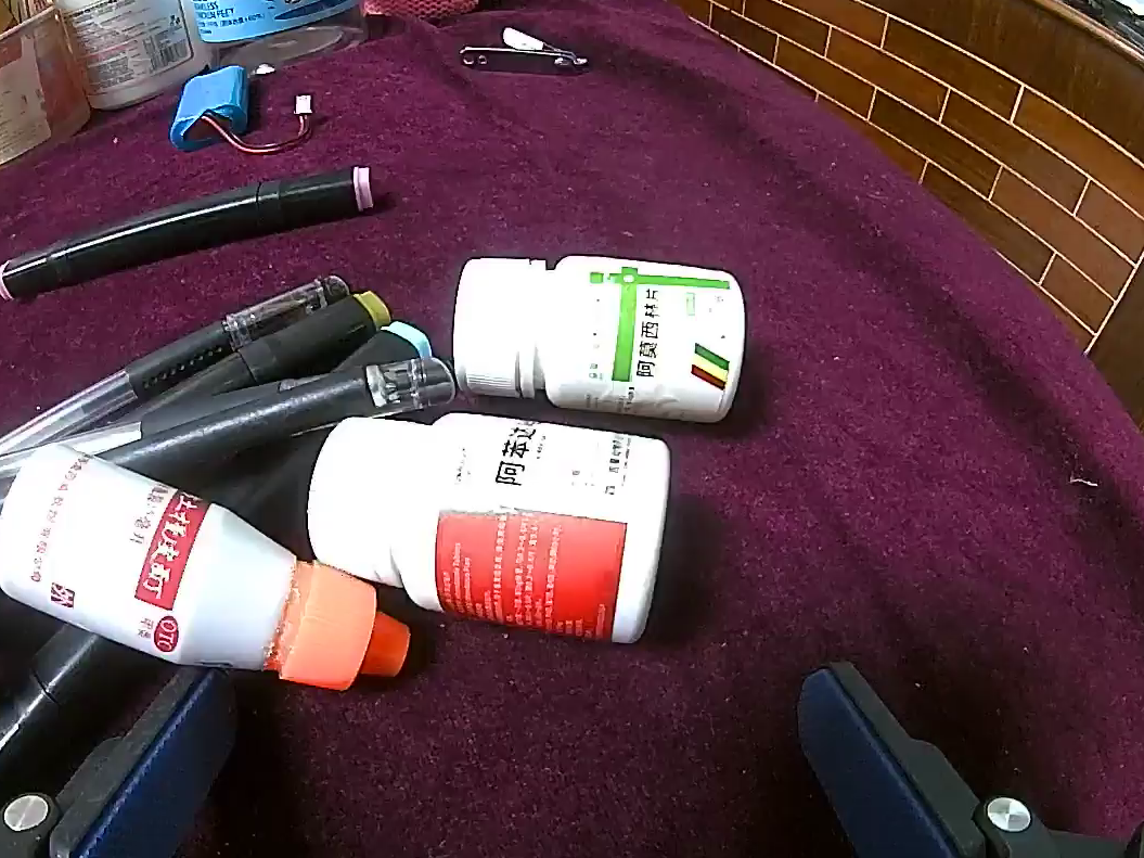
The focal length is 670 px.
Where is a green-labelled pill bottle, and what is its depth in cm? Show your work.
Position in the image: (605, 335)
Edges: (454, 319), (744, 349)
Size in pixels = √((744 - 454)² + (349 - 319)²) = 292 px
Actual size ≈ 5.9 cm
Distance = focal length × actual size / size in pixels = 670 × 5.9 / 292 = 13.5 cm
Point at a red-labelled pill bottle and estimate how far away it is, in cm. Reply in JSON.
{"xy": [508, 530], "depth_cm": 9.5}
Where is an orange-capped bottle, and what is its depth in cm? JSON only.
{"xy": [182, 574], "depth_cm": 9.0}
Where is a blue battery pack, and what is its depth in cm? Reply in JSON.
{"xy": [215, 107], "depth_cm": 23.7}
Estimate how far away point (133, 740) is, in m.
0.078
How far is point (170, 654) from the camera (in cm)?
9.2
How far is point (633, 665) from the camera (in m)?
0.115
